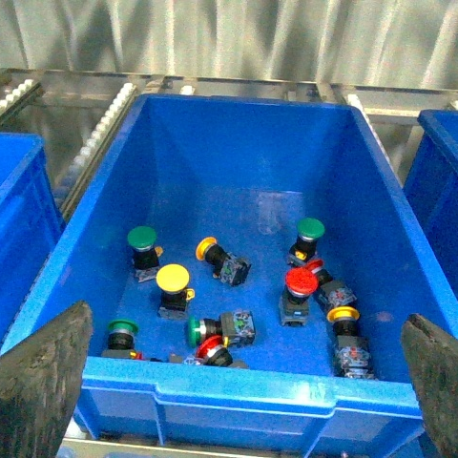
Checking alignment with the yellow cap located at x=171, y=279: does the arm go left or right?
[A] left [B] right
A
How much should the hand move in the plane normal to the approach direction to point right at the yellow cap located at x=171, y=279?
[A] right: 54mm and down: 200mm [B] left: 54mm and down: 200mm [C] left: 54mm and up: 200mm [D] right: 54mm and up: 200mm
B
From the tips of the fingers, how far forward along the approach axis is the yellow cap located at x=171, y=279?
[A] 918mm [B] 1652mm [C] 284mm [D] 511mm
C
